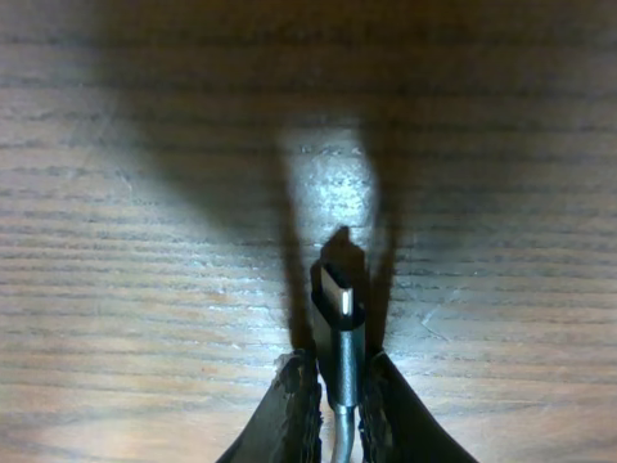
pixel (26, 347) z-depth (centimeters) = 9.9
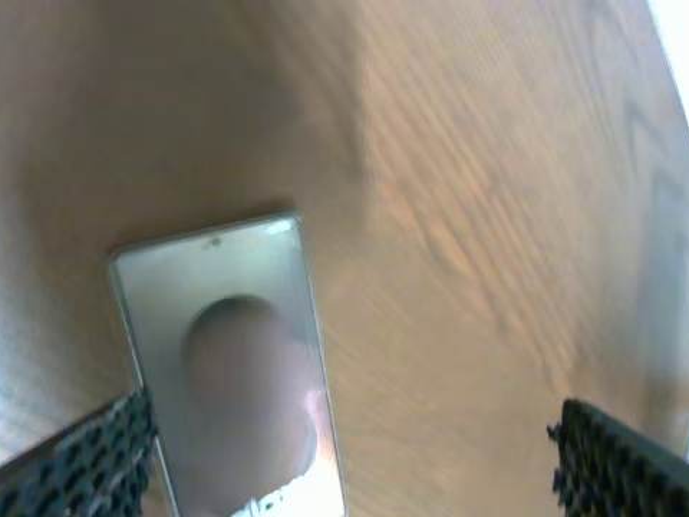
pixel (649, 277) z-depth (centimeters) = 47.6
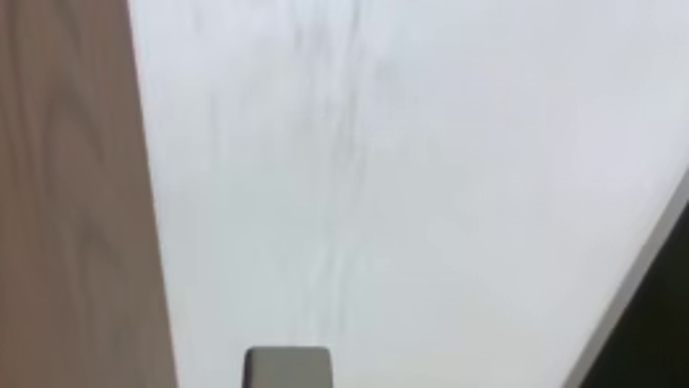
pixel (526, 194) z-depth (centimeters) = 58.6
